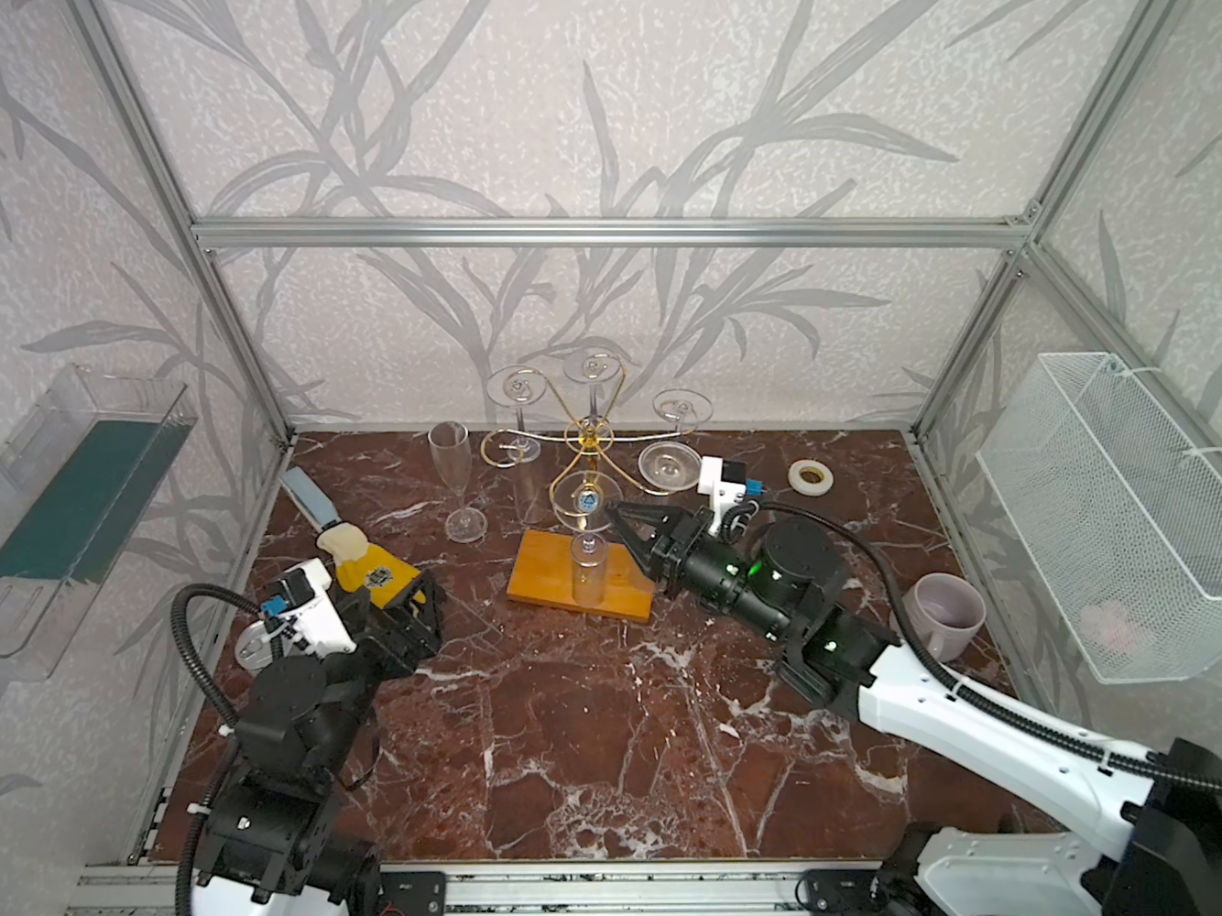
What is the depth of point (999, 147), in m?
0.901
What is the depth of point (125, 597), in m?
0.857
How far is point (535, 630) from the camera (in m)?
0.978
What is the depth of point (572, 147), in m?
0.899
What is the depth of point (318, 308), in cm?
108.1
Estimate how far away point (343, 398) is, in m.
1.227
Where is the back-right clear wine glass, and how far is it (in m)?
(682, 409), 0.800 m
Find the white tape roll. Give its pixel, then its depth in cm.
(807, 477), 116.2 cm
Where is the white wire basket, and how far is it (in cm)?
(1161, 559), 63.6 cm
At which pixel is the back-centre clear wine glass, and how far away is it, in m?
(587, 367), 0.830 m
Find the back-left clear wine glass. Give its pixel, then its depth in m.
(514, 391), 0.796 m
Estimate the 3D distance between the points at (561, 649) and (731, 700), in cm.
24.3
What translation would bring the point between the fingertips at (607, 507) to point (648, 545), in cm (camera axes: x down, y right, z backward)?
3.4, 3.6, 4.8
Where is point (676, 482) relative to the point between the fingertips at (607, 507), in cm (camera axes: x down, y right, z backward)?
-2.6, 7.5, -3.7
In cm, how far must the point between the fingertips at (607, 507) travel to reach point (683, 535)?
10.1
